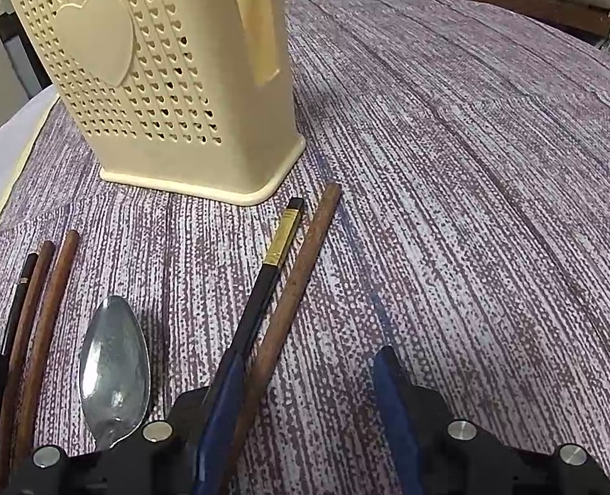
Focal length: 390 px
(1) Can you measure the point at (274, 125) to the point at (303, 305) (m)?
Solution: That's roughly 0.091 meters.
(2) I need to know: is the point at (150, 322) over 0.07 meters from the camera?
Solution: yes
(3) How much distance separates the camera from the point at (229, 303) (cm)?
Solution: The camera is 15.4 centimeters from the point at (229, 303).
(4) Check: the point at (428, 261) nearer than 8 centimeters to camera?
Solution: no
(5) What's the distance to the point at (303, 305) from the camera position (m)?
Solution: 0.148 meters, roughly.
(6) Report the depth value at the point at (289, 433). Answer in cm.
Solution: 11.6 centimeters or so.
